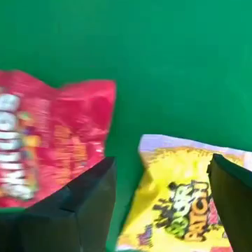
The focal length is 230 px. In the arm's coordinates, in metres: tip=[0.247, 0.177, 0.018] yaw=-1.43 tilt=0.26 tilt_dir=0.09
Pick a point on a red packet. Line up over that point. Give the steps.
Red packet: pixel (35, 143)
Spot straight below the gripper: (163, 158)
Error right in the picture ≈ -0.062 m
Error up in the picture ≈ 0.010 m
Picture right, in the arm's axes = (cos(yaw), sin(yaw)) = (cos(-1.43), sin(-1.43)) = (0.140, -0.990)
Picture up, in the arm's axes = (-sin(yaw), cos(yaw)) = (0.990, 0.140)
Move = error right × picture right + error up × picture up = -0.062 × (0.140, -0.990) + 0.010 × (0.990, 0.140) = (0.001, 0.063) m
Goal = tip + move = (0.247, 0.177) + (0.001, 0.063) = (0.248, 0.240) m
Length of the move = √(0.001² + 0.063²) = 0.063 m
Lined up already (within 0.02 m)? 0.063 ≥ 0.02, so no
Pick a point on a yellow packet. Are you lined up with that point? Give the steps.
Yellow packet: pixel (185, 203)
Spot straight below the gripper: (163, 158)
Error right in the picture ≈ 0.013 m
Error up in the picture ≈ -0.025 m
Picture right, in the arm's axes = (cos(yaw), sin(yaw)) = (cos(-1.43), sin(-1.43)) = (0.140, -0.990)
Picture up, in the arm's axes = (-sin(yaw), cos(yaw)) = (0.990, 0.140)
Move = error right × picture right + error up × picture up = 0.013 × (0.140, -0.990) + (-0.025) × (0.990, 0.140) = (-0.023, -0.016) m
Goal = tip + move = (0.247, 0.177) + (-0.023, -0.016) = (0.224, 0.161) m
Length of the move = √((-0.023)² + (-0.016)²) = 0.028 m
Lined up (within 0.02 m)? 0.028 ≥ 0.02, so no
